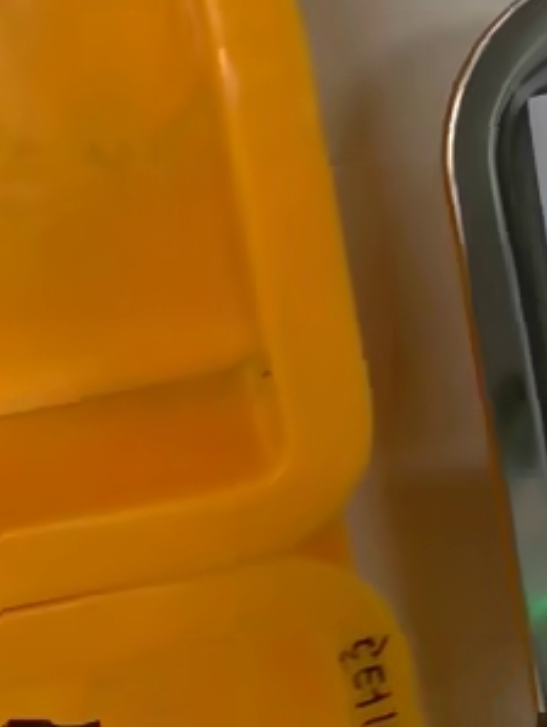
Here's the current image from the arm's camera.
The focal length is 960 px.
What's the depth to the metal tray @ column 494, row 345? 0.21 metres.
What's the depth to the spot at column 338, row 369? 0.17 metres.
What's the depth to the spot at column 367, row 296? 0.24 metres.
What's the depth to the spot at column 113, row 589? 0.18 metres.
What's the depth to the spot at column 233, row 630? 0.19 metres.
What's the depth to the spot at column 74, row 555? 0.18 metres.
